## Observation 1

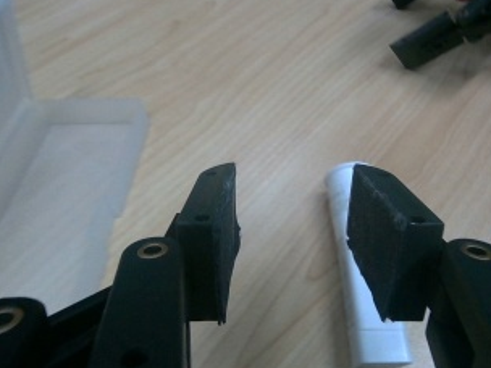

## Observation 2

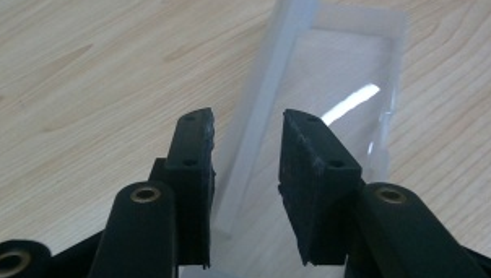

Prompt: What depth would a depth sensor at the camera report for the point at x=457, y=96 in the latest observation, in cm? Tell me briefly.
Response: Looks like 20 centimeters.

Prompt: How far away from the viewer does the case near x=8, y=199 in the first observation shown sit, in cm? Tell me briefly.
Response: About 21 centimeters.

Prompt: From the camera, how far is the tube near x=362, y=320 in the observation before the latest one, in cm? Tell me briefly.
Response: I'd estimate 13 centimeters.

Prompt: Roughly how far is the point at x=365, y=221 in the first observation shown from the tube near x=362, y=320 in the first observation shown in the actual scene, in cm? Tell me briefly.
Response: About 6 centimeters, straight-line.

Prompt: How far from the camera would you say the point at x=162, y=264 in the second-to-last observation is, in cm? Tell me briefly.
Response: Approximately 7 centimeters.

